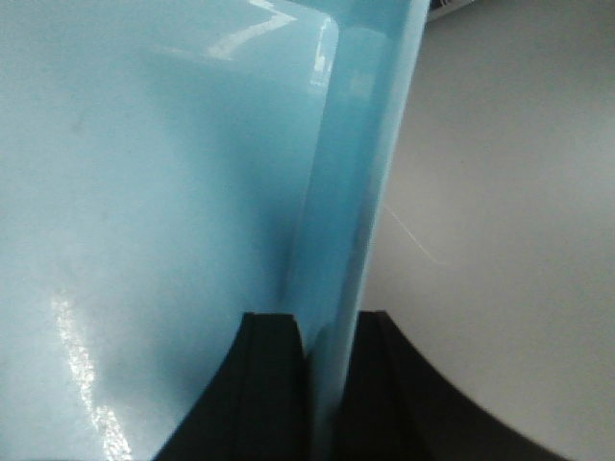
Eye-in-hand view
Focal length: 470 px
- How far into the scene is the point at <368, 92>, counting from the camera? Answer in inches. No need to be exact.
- 5 inches
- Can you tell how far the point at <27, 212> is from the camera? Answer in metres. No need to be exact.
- 0.15 metres
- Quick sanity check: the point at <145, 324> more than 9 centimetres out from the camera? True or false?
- True
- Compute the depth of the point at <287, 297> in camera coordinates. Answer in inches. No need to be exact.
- 6 inches
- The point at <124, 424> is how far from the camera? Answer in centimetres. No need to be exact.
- 16 centimetres
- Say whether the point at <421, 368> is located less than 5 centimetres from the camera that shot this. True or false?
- False
